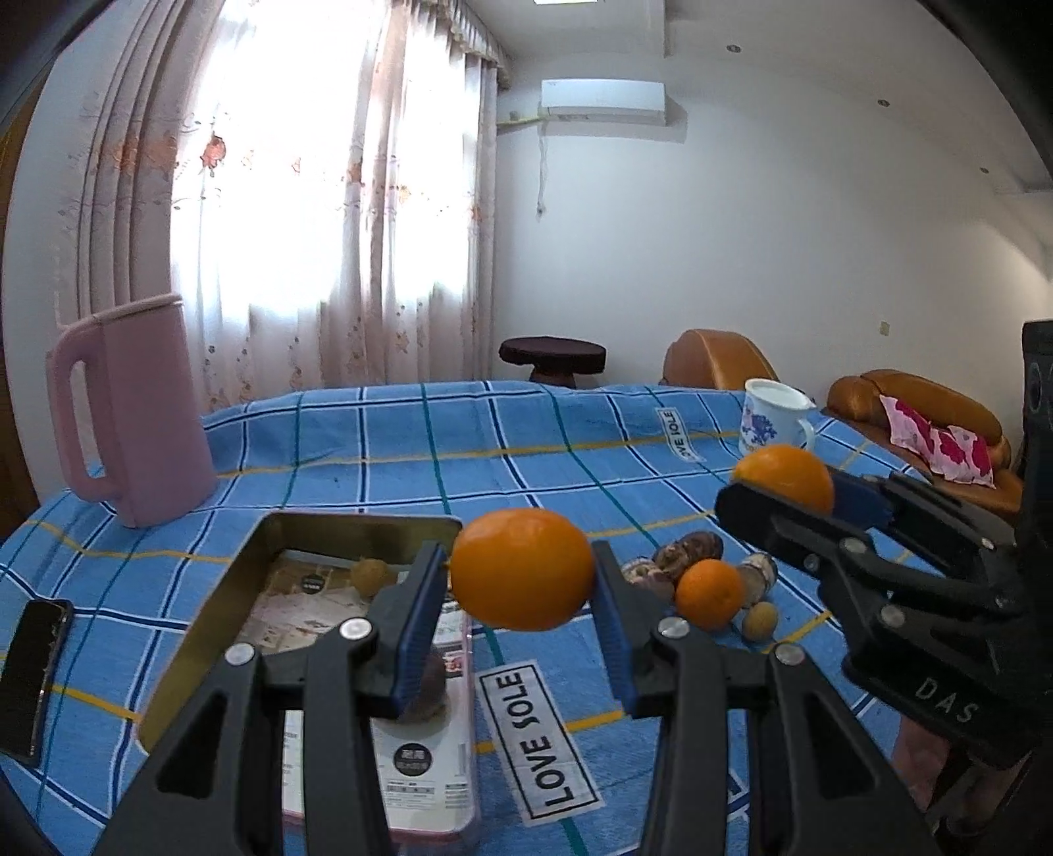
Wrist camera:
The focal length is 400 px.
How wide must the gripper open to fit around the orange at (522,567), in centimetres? 3.8
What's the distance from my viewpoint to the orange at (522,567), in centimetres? 9.5
